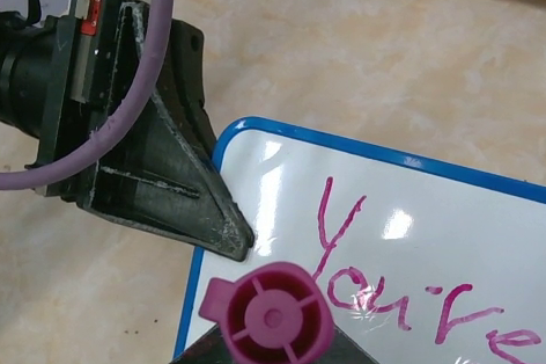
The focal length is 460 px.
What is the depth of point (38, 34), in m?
0.221
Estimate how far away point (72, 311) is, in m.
0.345
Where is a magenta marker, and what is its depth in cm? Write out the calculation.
Position in the image: (273, 314)
Opposite edges: (223, 335), (323, 297)
Size in pixels = sqrt((323 - 223)**2 + (335 - 297)**2) = 107 px
Real size ~ 1.7 cm
Depth = focal length * real size / size in pixels = 460 * 1.7 / 107 = 7.3 cm
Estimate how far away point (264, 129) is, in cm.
20.4
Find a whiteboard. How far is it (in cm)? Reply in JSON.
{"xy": [469, 277], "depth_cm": 17.2}
